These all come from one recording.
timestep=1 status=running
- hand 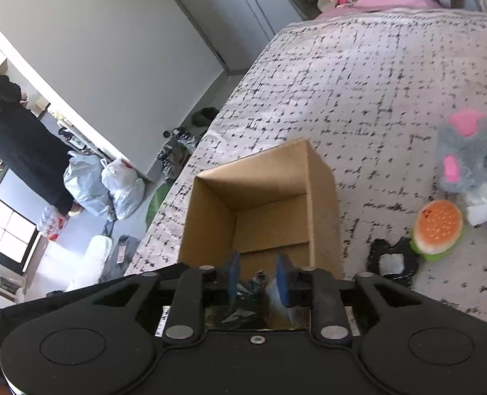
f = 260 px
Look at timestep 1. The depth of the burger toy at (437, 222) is 0.19 m.
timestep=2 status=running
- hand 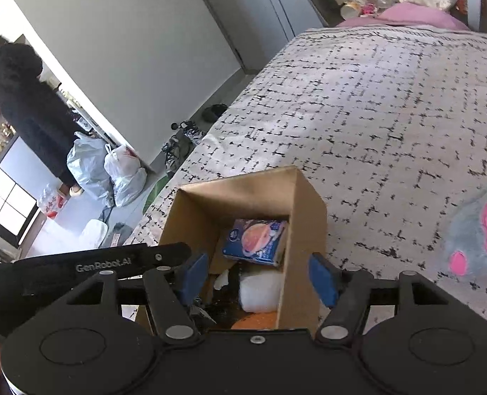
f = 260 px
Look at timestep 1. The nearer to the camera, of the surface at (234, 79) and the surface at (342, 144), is the surface at (342, 144).
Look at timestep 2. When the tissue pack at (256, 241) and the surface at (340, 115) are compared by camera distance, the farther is the surface at (340, 115).
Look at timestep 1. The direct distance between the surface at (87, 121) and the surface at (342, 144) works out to 1.21 m.
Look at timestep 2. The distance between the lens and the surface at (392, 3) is 0.52 m.
